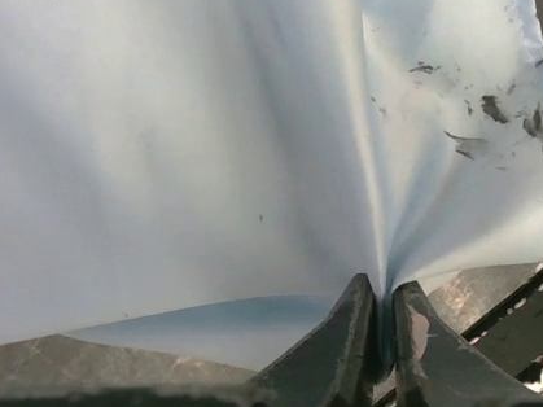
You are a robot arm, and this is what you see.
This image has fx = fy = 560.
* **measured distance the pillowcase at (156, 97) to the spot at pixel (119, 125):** 1.8 centimeters
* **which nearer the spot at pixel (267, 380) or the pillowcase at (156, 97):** the spot at pixel (267, 380)
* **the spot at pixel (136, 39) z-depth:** 22.1 centimeters
